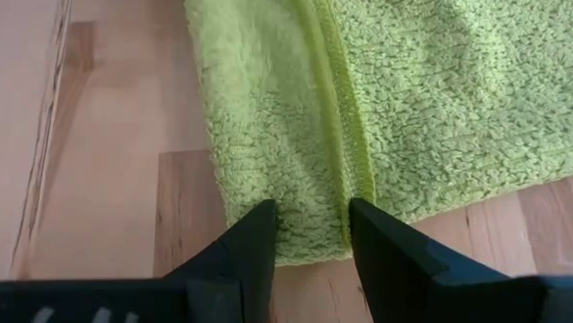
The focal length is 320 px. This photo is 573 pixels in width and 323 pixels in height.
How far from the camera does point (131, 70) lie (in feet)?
0.437

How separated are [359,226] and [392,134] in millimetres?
44

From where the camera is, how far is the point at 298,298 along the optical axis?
10.7cm

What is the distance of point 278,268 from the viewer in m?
0.109

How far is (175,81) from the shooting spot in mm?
131

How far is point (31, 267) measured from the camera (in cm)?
11.2

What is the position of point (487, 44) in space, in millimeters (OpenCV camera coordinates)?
(82, -48, 129)

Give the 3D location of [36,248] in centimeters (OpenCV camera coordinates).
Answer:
(-9.1, 3.2, 11.4)

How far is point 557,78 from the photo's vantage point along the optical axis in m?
0.125

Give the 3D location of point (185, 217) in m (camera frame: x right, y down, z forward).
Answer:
(-0.037, 0.020, 0.115)

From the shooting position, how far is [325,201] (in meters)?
0.112

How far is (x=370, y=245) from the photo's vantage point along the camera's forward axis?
0.085m

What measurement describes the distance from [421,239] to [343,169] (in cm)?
4.3

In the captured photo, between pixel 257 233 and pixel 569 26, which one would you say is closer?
pixel 257 233

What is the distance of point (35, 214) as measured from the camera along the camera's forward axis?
118 mm

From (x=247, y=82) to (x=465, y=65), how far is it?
0.087 meters

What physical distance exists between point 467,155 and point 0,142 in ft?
0.598

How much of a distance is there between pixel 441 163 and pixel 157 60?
121 millimetres

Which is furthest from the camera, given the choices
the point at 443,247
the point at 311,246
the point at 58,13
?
the point at 58,13

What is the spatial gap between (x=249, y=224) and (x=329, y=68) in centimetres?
7.2

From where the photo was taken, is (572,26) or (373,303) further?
(572,26)

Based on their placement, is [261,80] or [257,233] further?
[261,80]

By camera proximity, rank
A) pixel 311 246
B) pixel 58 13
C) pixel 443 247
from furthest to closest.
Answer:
1. pixel 58 13
2. pixel 311 246
3. pixel 443 247
